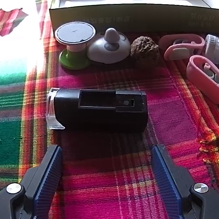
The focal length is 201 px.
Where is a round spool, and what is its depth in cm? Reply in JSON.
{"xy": [75, 44], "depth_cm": 15.1}
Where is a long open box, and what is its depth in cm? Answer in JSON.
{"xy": [146, 17], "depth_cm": 19.4}
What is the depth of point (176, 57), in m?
0.18
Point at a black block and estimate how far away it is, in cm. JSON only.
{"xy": [98, 109], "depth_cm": 12.2}
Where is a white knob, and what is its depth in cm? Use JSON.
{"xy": [109, 46], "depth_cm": 16.6}
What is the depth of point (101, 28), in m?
0.20
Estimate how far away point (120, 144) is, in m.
0.13
